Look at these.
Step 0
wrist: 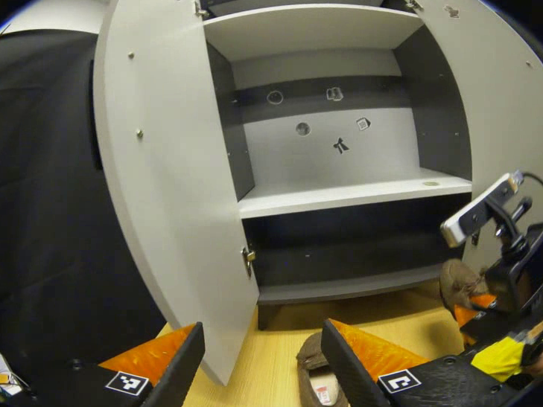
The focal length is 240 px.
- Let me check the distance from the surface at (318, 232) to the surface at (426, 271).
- Around 32.2 cm
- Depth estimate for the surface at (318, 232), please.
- Around 65.3 cm
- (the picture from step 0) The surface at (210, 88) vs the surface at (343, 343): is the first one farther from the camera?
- Yes
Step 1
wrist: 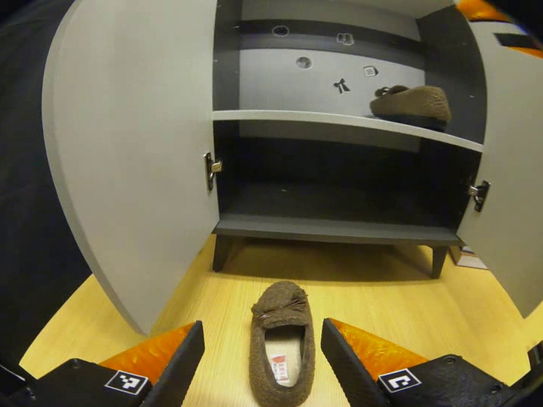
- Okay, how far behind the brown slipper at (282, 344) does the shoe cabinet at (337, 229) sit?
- Around 13.1 cm
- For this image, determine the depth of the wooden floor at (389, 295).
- Around 37.1 cm
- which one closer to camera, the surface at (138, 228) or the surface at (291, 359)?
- The surface at (138, 228)
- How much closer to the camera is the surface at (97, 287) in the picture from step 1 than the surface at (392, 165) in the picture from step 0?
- 24.9 cm
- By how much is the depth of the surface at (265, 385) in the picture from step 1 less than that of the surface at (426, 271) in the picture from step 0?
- 22.6 cm
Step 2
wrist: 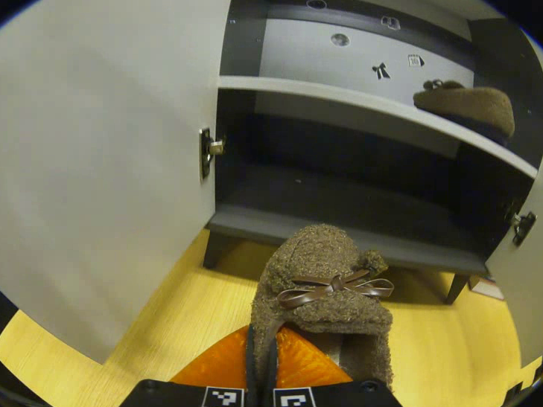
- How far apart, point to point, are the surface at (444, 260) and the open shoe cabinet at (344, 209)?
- Around 18.4 cm
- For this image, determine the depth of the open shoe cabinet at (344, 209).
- Around 36.4 cm
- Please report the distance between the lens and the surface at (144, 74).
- Around 11.2 cm
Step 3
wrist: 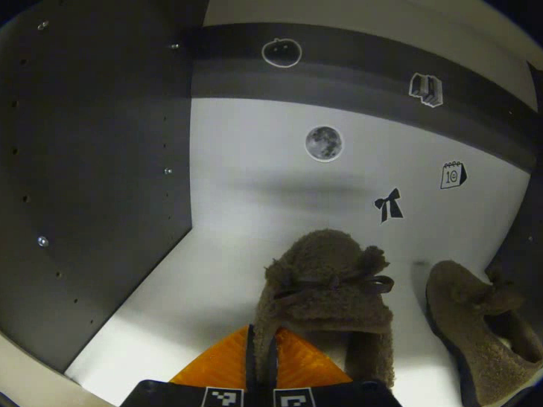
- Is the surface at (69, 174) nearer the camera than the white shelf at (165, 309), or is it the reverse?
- The surface at (69, 174)
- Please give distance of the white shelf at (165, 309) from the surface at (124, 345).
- Around 5.5 cm
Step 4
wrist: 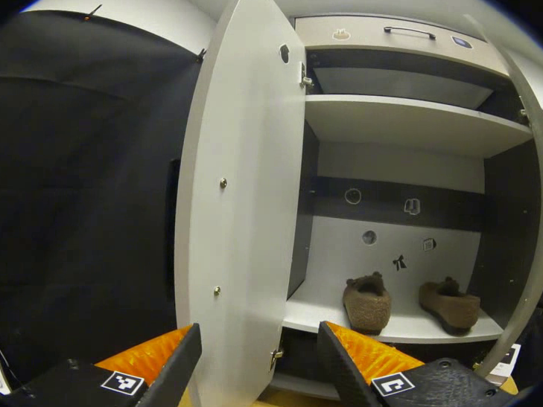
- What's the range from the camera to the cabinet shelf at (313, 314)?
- Around 39.4 cm
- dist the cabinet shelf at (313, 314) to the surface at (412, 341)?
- Around 19.5 cm
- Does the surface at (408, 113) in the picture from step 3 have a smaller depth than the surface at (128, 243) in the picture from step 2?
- No
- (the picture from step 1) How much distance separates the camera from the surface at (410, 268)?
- Around 44.0 cm
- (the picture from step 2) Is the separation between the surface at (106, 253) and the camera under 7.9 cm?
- No
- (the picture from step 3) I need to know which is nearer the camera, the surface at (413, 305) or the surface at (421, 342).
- The surface at (421, 342)
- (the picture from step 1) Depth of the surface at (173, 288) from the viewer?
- Around 23.0 cm
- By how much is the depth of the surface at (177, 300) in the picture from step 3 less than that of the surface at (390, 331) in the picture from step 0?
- 20.2 cm
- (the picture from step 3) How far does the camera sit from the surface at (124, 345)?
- Around 12.6 cm
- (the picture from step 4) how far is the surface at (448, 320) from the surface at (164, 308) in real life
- Around 91.4 cm
